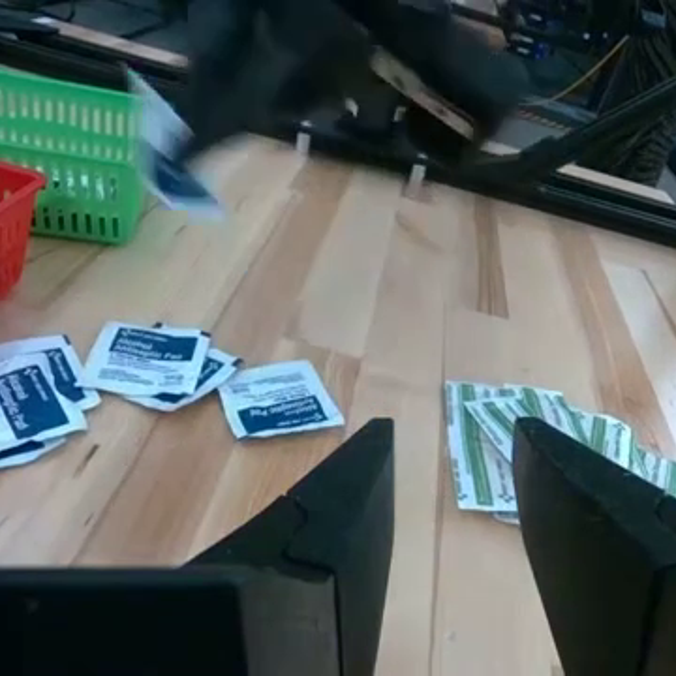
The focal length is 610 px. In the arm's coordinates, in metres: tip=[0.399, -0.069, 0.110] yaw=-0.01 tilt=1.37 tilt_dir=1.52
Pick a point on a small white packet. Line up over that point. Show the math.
Small white packet: at (275, 395)
Going straight down, the gripper lands: below the picture
Error right in the picture ≈ -0.048 m
Error up in the picture ≈ 0.143 m
Picture right, in the arm's axes = (cos(yaw), sin(yaw)) = (cos(-0.01), sin(-0.01)) = (1.000, -0.010)
Picture up, in the arm's axes = (-sin(yaw), cos(yaw)) = (0.010, 1.000)
Move = error right × picture right + error up × picture up = -0.048 × (1.000, -0.010) + 0.143 × (0.010, 1.000) = (-0.047, 0.143) m
New position = tip + move = (0.399, -0.069) + (-0.047, 0.143) = (0.352, 0.074) m
Length of the move = √((-0.047)² + 0.143²) = 0.151 m
Lined up already (within 0.02 m)? 0.151 ≥ 0.02, so no
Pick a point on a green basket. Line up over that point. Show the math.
Green basket: at (49, 124)
Going straight down, the gripper lands: below the picture
Error right in the picture ≈ -0.229 m
Error up in the picture ≈ 0.316 m
Picture right, in the arm's axes = (cos(yaw), sin(yaw)) = (cos(-0.01), sin(-0.01)) = (1.000, -0.010)
Picture up, in the arm's axes = (-sin(yaw), cos(yaw)) = (0.010, 1.000)
Move = error right × picture right + error up × picture up = -0.229 × (1.000, -0.010) + 0.316 × (0.010, 1.000) = (-0.226, 0.318) m
New position = tip + move = (0.399, -0.069) + (-0.226, 0.318) = (0.173, 0.249) m
Length of the move = √((-0.226)² + 0.318²) = 0.390 m
Lined up already (within 0.02 m)? 0.390 ≥ 0.02, so no
